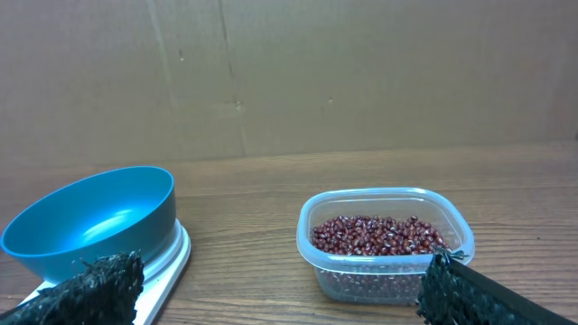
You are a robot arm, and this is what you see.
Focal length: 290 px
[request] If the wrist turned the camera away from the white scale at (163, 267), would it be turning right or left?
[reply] right
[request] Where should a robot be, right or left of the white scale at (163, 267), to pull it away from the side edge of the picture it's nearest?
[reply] right
